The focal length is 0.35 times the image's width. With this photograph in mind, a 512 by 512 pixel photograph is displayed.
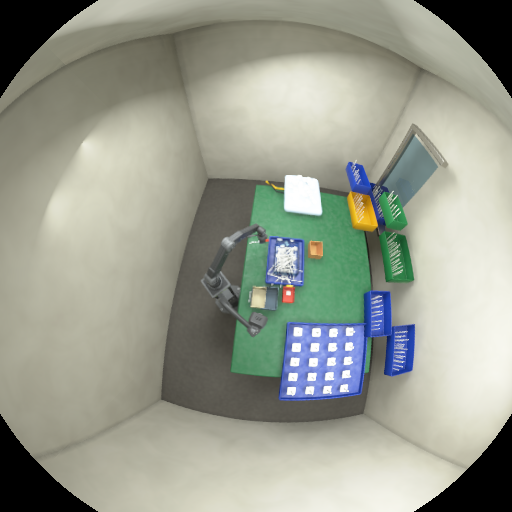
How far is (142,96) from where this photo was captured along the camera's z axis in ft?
3.10

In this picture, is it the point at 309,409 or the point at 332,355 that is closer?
the point at 332,355

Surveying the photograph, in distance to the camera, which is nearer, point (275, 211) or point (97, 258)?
point (97, 258)

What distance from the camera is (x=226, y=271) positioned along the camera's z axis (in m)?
2.46

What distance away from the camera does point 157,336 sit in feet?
6.11

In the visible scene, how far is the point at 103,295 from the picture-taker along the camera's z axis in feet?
3.42

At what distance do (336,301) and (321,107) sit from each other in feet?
7.62

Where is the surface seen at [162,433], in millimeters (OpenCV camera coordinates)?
(-921, 1749, 989)

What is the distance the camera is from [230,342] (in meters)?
2.09

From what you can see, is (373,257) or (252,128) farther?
(373,257)

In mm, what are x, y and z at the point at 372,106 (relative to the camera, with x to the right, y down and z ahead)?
(1499, -1924, 1413)

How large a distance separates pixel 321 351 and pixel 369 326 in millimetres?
490

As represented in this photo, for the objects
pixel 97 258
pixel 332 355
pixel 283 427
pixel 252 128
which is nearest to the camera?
pixel 97 258

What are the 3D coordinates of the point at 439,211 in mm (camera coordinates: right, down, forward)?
(1801, -437, 1083)

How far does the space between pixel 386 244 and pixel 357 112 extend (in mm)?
1755

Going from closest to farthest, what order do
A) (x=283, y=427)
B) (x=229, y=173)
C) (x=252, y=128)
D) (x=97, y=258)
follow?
(x=97, y=258)
(x=283, y=427)
(x=252, y=128)
(x=229, y=173)

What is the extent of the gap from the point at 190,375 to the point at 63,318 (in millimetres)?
1764

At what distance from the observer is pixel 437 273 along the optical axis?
110.9 centimetres

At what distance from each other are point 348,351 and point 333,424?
4.382 ft

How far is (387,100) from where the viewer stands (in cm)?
124.0

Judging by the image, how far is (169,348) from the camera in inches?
80.09

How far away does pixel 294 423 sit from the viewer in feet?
5.25

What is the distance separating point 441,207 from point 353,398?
8.454 ft
